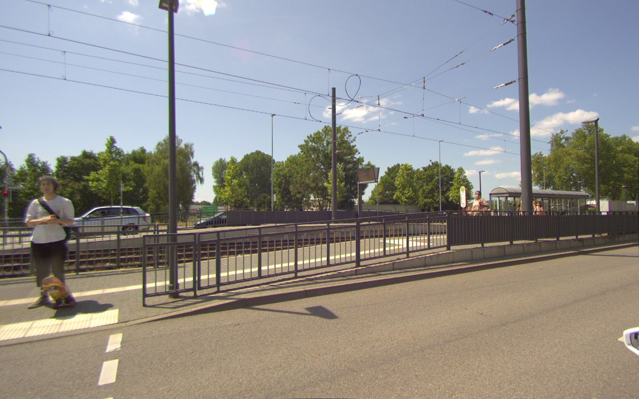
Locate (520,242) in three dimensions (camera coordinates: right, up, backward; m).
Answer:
(5.93, -1.16, -9.78)

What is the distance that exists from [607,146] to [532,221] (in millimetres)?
77307

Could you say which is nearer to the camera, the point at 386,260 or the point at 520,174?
the point at 386,260

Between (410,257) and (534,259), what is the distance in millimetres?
4145

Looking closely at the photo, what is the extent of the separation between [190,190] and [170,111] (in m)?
58.2

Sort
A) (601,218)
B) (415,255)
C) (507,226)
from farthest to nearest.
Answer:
(601,218)
(507,226)
(415,255)

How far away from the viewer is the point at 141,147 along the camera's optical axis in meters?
70.7

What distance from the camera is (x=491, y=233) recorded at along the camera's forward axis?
9.22m

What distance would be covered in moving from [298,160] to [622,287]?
2322 inches

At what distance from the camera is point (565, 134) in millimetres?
67548

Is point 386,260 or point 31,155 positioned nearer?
point 386,260

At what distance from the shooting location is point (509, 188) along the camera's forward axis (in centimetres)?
2999

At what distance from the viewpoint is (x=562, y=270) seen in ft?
24.5

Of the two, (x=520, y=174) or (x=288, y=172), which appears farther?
(x=288, y=172)

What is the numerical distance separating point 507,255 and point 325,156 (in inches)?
1938

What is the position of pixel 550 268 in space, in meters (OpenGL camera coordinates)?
(5.34, -1.50, -7.67)

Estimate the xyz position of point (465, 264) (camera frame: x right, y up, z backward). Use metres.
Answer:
(3.32, -1.38, -7.59)

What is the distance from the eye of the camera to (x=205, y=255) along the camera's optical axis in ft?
29.9

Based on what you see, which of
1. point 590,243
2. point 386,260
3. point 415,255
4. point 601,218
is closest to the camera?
point 386,260

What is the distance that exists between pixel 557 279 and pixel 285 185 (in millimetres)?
60664

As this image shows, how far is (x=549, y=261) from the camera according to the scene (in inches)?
337

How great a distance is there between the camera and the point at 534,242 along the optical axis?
10183 millimetres

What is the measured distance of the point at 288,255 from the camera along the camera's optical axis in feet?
25.2
